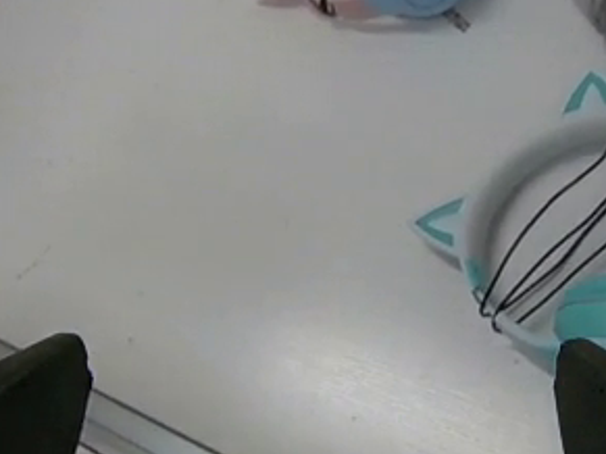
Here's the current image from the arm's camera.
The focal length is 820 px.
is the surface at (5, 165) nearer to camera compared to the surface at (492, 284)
No.

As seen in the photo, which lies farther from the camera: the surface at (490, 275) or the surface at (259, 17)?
Farther: the surface at (259, 17)

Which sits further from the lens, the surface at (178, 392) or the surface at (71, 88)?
The surface at (71, 88), I'd say.

